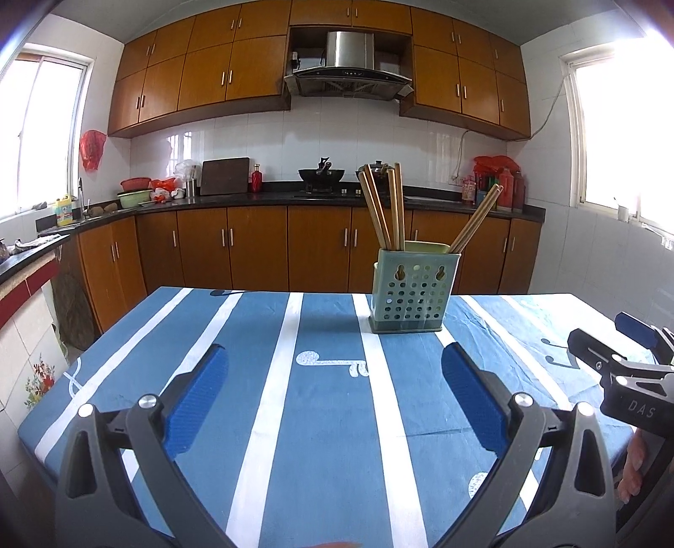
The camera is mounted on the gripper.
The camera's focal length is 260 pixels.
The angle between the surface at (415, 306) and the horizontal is 88°.
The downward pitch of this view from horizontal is 20°.
